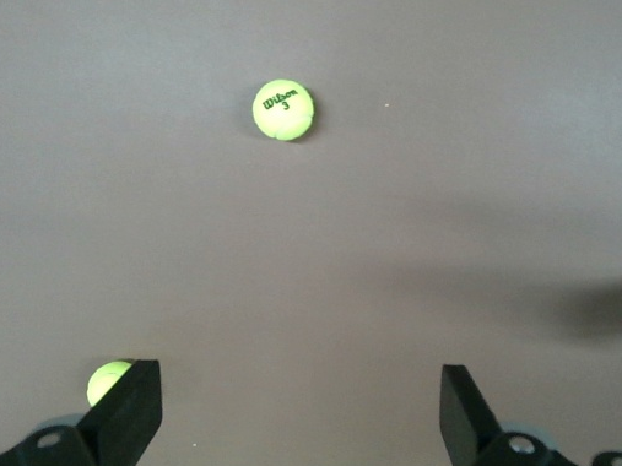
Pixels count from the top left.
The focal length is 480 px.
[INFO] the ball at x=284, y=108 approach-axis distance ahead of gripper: 37 centimeters.
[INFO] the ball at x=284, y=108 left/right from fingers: Left 4 centimeters.
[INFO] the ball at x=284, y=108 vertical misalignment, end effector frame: Up 14 centimeters.
